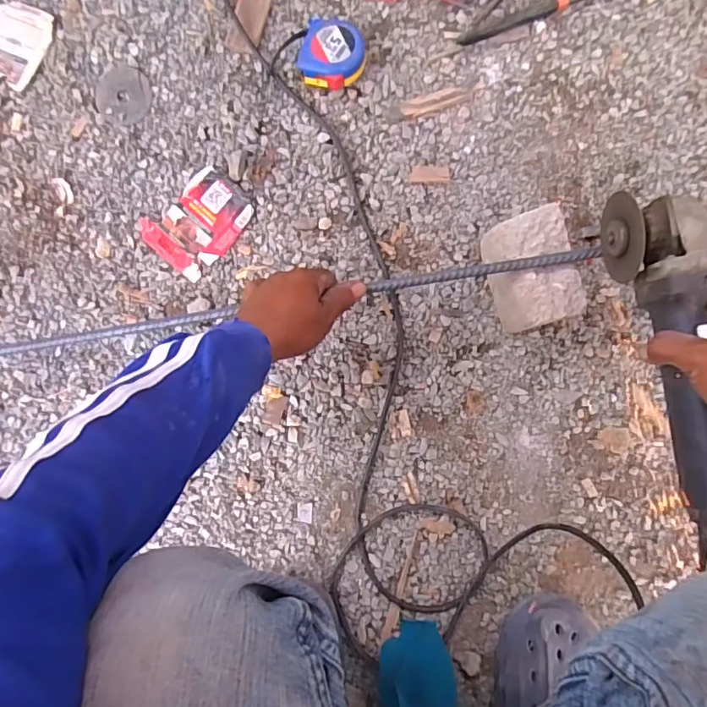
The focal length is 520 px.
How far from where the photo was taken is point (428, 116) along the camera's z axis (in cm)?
58.3

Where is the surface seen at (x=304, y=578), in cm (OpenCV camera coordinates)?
(-5.2, 23.9, 55.6)

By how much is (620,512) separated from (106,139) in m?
0.702

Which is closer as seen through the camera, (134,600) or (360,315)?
(134,600)

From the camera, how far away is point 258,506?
0.567 metres

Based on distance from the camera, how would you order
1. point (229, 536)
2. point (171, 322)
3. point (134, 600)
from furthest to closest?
point (229, 536)
point (171, 322)
point (134, 600)

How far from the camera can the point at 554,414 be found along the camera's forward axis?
560mm

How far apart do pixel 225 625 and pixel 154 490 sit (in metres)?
0.084

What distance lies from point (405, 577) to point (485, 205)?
409mm

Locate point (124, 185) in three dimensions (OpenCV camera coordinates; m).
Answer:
(-0.262, -0.192, 0.597)

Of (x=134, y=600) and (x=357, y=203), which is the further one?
(x=357, y=203)

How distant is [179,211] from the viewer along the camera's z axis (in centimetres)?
58.5

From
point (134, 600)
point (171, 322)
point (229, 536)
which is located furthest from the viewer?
point (229, 536)

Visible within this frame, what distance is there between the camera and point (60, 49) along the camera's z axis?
2.005 ft

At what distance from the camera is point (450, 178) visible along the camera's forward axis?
1.902 ft

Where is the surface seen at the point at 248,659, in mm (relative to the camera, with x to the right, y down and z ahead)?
(-44, 129, 220)

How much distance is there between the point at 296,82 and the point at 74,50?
0.266 m

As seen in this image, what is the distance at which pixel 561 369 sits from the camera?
0.554m

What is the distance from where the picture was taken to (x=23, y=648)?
0.597ft

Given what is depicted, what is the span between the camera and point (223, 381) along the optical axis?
0.352 meters

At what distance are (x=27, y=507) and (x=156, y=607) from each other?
0.222 feet

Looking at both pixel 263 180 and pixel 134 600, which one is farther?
pixel 263 180

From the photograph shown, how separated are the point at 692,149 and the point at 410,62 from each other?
12.77 inches
